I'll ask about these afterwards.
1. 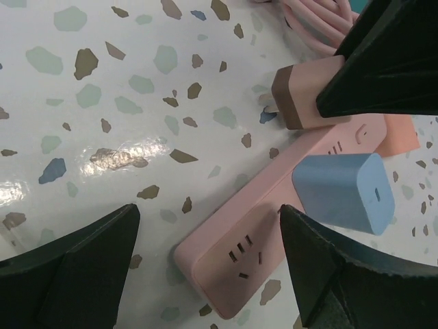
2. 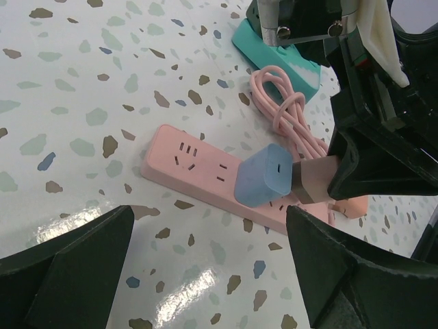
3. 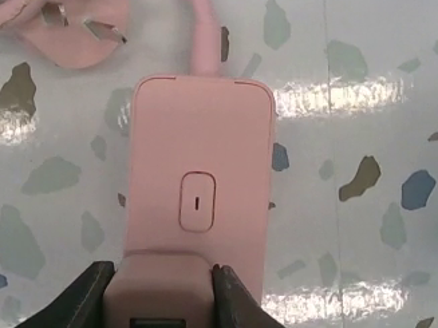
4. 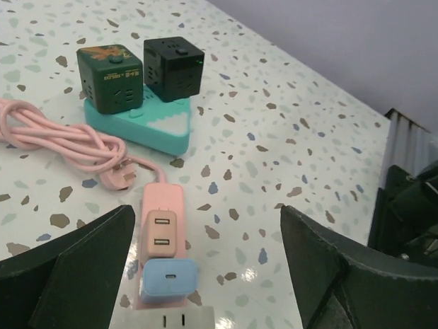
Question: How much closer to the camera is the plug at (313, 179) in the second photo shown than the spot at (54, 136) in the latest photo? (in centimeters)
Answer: 7.1

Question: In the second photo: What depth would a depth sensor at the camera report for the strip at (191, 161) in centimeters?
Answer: 22.3

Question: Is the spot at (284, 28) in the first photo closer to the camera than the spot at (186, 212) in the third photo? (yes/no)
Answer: no

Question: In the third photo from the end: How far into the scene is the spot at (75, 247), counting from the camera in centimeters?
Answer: 8.8

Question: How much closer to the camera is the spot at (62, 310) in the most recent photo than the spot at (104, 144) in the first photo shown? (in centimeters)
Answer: 7.4

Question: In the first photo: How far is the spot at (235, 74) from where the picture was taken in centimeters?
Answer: 20.0

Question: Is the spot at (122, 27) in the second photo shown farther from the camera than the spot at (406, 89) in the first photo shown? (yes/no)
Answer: yes

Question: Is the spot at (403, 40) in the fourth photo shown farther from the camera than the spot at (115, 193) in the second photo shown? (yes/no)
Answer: yes

